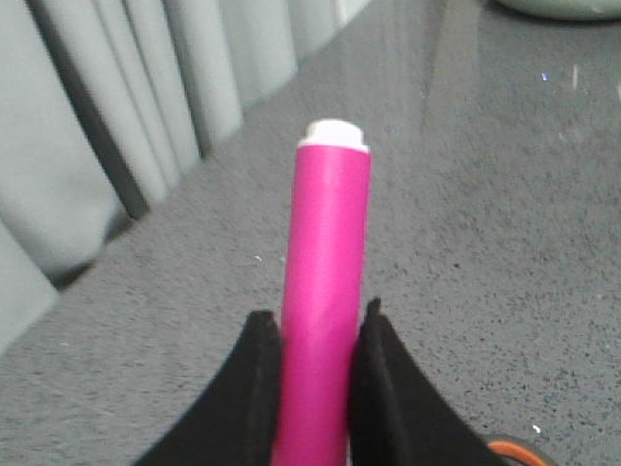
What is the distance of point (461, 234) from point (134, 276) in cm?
23.9

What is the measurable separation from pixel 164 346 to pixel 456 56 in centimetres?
44.4

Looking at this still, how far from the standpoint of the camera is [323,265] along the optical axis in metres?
0.12

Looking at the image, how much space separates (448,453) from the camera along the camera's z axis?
0.07 meters

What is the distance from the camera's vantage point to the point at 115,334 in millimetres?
425

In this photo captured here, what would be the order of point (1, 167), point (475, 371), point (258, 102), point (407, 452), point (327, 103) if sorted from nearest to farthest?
point (407, 452), point (475, 371), point (1, 167), point (327, 103), point (258, 102)

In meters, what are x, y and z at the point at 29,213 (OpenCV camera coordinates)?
(-0.205, -0.015, 0.464)

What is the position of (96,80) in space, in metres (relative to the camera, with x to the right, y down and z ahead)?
(-0.161, -0.115, 0.469)

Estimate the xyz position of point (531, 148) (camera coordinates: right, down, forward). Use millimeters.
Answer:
(185, -71, 519)

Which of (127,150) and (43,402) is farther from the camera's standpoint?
(127,150)

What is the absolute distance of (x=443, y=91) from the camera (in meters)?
0.61

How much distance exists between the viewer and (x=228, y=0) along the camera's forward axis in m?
0.61

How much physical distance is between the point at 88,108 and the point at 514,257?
33.7 cm

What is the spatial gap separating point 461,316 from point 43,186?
0.31 m

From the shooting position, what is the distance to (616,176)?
478 millimetres

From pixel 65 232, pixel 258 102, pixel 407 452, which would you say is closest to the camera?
pixel 407 452

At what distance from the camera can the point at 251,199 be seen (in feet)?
1.70

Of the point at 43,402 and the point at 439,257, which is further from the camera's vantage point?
the point at 439,257

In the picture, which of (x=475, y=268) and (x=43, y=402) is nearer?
(x=43, y=402)

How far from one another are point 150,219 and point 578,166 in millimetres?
346

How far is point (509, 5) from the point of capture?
729mm

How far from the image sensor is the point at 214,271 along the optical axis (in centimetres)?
45.8

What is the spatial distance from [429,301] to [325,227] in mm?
306
